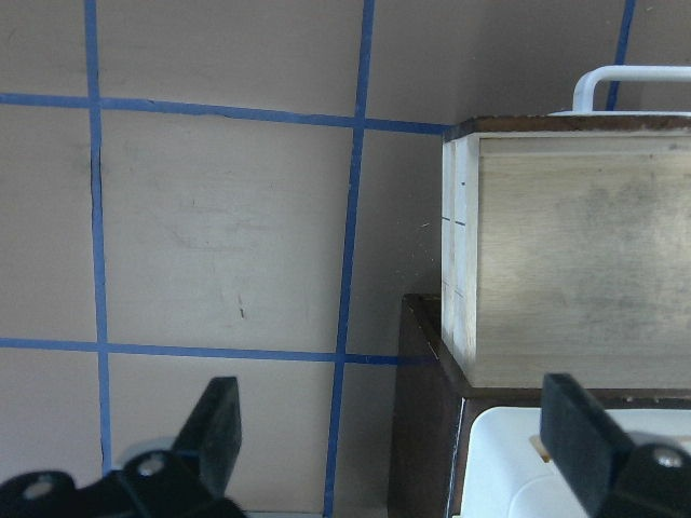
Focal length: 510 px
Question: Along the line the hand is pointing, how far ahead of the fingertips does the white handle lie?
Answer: 206 millimetres

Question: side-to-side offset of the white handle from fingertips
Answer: right 157 millimetres

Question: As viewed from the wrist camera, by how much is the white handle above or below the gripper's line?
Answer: up 122 millimetres

